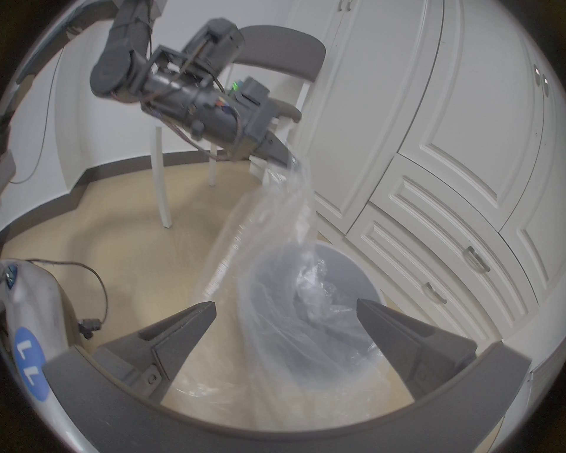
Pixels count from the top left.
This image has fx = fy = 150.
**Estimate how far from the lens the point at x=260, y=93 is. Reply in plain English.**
The point at x=260, y=93 sits 0.146 m from the camera.

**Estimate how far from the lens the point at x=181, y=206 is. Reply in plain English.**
The point at x=181, y=206 sits 0.583 m from the camera.

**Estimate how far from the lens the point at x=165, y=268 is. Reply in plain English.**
The point at x=165, y=268 sits 0.371 m from the camera.

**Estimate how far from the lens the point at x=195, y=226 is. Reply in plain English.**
The point at x=195, y=226 sits 0.527 m from the camera.

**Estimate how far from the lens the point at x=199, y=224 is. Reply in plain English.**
The point at x=199, y=224 sits 0.541 m from the camera.

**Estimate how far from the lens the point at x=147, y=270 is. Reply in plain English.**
The point at x=147, y=270 sits 0.344 m from the camera.

